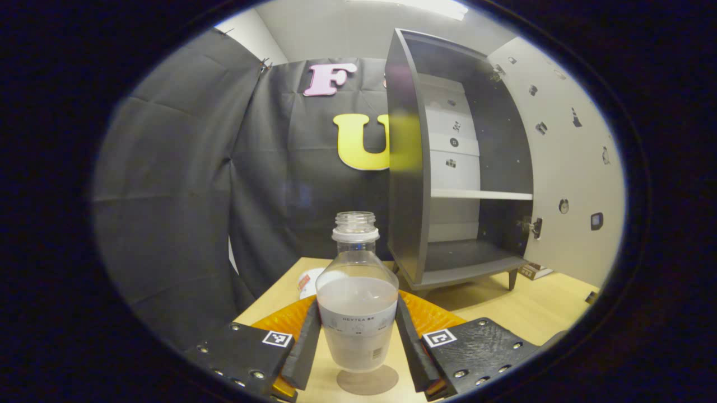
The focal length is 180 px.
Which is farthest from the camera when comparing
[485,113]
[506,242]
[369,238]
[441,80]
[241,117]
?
[241,117]

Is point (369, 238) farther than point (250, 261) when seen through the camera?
No

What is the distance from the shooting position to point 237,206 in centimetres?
69.6

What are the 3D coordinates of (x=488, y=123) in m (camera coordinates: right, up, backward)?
(0.495, 0.347, -0.472)

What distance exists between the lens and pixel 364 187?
74.4 centimetres

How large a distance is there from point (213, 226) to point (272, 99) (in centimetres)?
78.0

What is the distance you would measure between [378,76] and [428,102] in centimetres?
44.2

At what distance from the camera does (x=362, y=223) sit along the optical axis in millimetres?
114

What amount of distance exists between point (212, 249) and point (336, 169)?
0.67m

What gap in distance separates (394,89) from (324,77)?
56.4 centimetres

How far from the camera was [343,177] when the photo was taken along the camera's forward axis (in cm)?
73.9

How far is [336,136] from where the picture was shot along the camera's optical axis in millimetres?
742

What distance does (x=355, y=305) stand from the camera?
94mm

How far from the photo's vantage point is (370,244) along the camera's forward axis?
0.11 metres

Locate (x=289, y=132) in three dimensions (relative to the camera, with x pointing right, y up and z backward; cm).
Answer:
(-31.5, 38.0, -72.9)

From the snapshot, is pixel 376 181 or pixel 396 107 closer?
pixel 396 107

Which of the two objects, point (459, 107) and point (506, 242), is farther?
point (459, 107)

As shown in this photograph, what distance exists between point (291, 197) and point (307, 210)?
97 millimetres

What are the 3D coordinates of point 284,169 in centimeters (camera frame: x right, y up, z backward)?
(-31.9, 17.6, -72.5)

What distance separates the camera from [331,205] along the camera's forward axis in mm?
742

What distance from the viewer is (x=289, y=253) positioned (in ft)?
2.44

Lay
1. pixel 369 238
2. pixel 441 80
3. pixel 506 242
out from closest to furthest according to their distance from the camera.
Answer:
pixel 369 238 → pixel 506 242 → pixel 441 80

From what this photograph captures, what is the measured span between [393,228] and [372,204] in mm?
216
